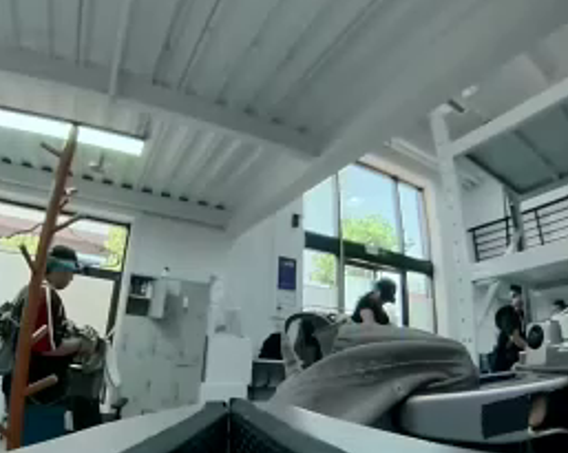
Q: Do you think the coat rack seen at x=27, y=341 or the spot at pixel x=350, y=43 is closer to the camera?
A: the coat rack seen at x=27, y=341
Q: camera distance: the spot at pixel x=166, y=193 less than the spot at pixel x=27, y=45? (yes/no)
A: no
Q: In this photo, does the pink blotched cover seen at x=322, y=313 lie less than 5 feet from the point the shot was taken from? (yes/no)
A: not in the image
